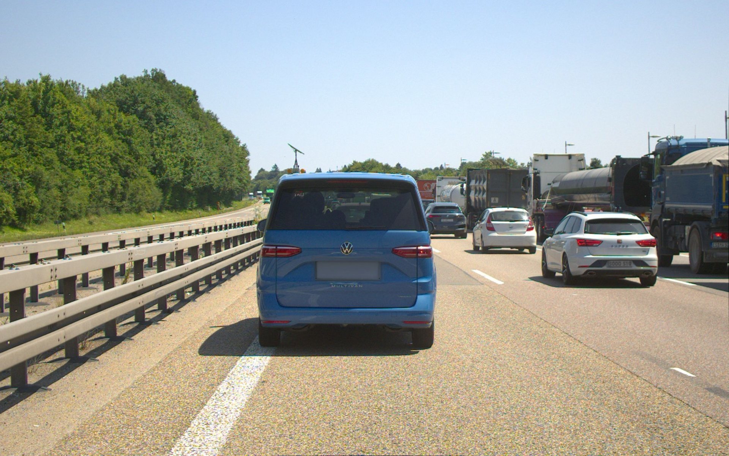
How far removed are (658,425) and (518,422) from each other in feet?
3.22

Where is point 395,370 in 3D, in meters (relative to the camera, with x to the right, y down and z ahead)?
(0.31, 1.36, 12.10)

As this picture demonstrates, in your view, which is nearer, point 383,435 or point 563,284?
point 383,435

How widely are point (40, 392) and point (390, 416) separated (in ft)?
9.83

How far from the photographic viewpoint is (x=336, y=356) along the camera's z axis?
1326 cm

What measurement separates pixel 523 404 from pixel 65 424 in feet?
11.5

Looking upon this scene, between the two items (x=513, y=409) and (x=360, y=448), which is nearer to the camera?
(x=360, y=448)

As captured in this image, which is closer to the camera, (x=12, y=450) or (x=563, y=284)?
(x=12, y=450)

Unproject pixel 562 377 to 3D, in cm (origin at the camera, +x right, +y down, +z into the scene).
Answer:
(181, 138, 1174)

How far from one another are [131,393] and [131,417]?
1142 millimetres

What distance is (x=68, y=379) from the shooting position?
457 inches

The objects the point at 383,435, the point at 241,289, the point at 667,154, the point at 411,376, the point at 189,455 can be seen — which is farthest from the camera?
the point at 667,154

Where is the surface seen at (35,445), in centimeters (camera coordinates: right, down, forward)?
(-209, 141, 833)

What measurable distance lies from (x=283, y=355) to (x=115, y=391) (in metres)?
2.92

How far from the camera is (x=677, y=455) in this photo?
8099 mm

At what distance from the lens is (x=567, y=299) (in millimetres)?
21087

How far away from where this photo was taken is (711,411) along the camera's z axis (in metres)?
9.77

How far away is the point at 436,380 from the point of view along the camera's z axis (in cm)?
1151

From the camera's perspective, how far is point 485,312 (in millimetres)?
18770

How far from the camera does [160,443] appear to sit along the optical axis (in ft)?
27.6

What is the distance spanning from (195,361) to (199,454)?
15.7 feet

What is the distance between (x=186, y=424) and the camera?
360 inches

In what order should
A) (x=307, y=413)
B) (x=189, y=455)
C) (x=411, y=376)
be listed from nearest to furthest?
1. (x=189, y=455)
2. (x=307, y=413)
3. (x=411, y=376)
